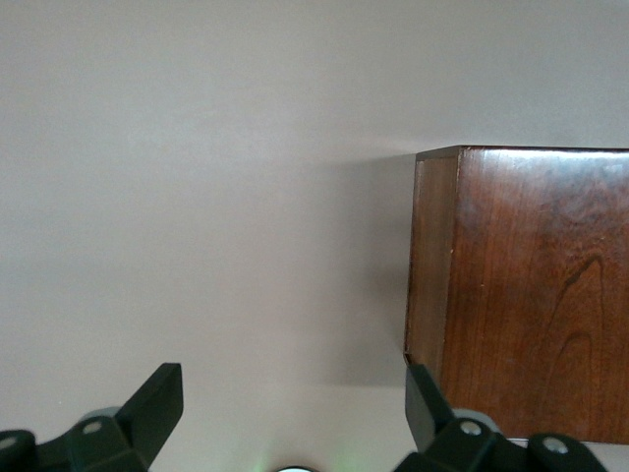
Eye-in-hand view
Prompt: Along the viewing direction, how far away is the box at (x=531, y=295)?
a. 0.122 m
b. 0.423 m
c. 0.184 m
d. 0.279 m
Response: b

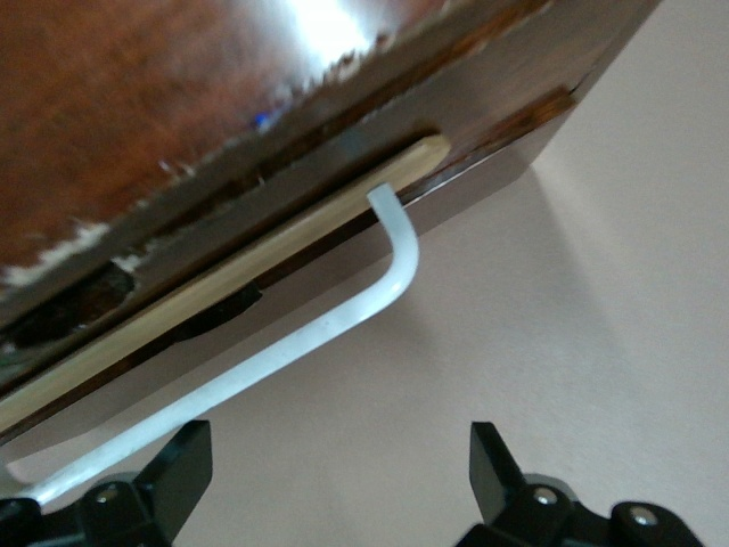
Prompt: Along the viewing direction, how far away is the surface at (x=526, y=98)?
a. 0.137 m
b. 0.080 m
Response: a

